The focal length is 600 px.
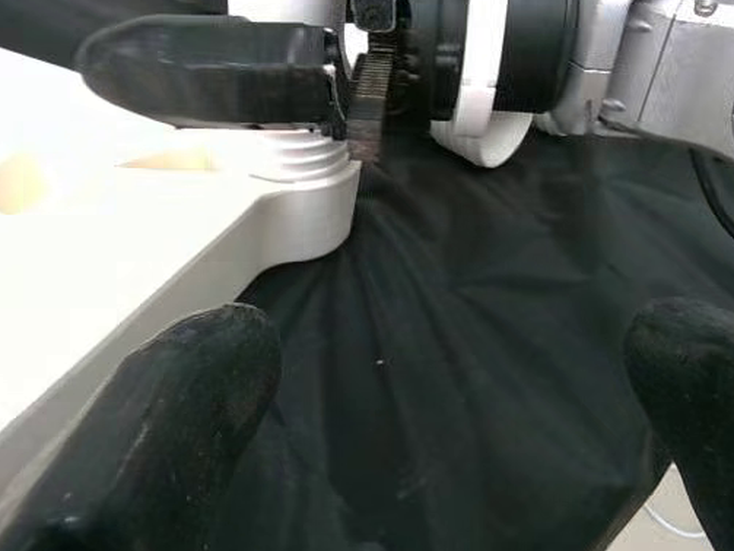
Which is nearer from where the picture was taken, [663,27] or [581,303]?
[663,27]

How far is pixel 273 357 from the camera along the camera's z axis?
9.7 cm

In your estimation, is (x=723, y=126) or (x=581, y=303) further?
(x=581, y=303)

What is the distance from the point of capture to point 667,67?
14.8cm

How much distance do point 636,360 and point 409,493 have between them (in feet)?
0.27

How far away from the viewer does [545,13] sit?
0.472ft

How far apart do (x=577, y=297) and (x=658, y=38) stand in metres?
0.10

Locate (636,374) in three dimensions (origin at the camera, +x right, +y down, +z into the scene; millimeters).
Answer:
(44, 16, 92)

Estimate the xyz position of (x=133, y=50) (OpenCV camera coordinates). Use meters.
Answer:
(-0.049, -0.047, 0.126)

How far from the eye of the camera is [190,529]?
0.220 ft

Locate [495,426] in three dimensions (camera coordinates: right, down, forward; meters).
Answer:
(0.038, 0.044, 0.171)

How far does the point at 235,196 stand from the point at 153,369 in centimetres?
10.1

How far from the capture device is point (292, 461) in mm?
157

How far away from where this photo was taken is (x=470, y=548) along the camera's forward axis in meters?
0.15

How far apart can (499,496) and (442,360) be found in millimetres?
46

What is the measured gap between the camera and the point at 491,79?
14.6cm

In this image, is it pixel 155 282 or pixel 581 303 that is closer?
pixel 155 282

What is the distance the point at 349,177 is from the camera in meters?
0.19

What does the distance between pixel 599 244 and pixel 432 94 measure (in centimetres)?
12.3

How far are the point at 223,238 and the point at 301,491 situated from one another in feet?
0.23

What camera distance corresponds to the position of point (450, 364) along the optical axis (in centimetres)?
18.6
